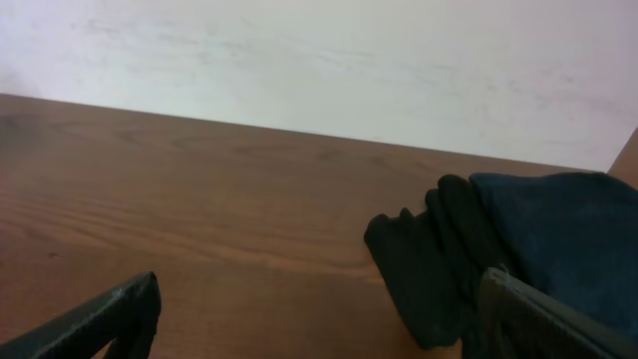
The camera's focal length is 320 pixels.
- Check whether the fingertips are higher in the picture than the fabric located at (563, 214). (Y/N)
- N
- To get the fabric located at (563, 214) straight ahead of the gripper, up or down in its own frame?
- down
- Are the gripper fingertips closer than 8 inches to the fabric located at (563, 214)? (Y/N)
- N
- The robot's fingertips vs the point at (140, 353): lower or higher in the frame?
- higher
